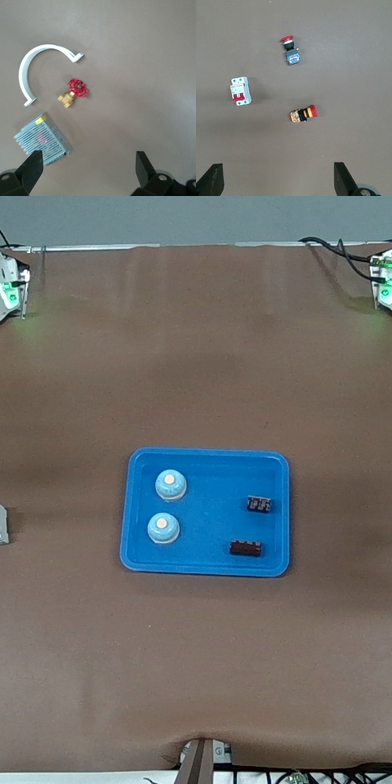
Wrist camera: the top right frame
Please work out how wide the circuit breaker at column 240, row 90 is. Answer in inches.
2.1 inches
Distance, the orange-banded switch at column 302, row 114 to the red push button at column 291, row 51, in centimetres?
18.5 centimetres
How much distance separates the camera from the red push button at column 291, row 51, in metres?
0.527 metres
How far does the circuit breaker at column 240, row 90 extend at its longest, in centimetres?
7.6 centimetres
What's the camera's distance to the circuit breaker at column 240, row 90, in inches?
19.9 inches
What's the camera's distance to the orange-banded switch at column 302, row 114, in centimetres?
55.6 centimetres
